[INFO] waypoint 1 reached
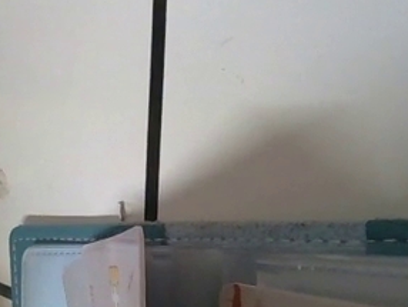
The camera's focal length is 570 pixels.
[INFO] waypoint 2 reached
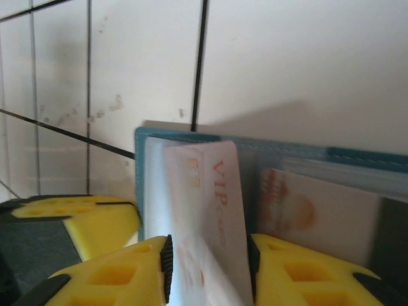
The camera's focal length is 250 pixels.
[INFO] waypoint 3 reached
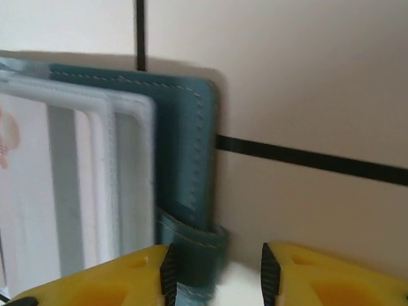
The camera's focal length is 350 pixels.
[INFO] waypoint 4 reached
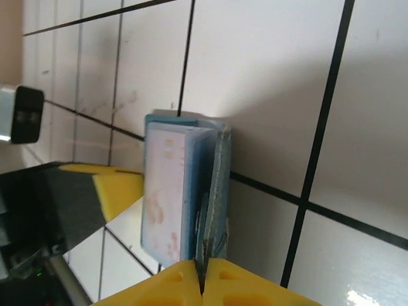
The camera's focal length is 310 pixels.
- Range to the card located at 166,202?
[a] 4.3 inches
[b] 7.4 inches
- [b]
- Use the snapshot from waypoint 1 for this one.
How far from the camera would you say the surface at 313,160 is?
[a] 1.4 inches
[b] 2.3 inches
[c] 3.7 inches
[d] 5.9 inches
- [c]
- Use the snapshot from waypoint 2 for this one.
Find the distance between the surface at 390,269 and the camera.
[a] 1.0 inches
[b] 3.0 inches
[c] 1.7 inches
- [b]
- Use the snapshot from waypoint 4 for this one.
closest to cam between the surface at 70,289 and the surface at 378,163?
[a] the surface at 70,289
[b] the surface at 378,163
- [b]
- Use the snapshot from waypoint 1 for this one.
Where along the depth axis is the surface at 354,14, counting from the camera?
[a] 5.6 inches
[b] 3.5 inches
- [b]
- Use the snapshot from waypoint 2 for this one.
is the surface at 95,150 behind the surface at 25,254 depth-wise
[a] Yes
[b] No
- [a]
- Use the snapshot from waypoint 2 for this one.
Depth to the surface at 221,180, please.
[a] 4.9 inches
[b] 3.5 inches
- [b]
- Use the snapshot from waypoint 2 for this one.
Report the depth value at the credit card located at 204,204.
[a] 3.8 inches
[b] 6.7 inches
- [a]
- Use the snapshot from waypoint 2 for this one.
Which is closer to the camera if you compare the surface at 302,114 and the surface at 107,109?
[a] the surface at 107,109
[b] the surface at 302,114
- [b]
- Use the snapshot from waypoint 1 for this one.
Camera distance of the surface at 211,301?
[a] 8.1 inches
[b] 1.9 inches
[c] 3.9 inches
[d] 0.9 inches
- [c]
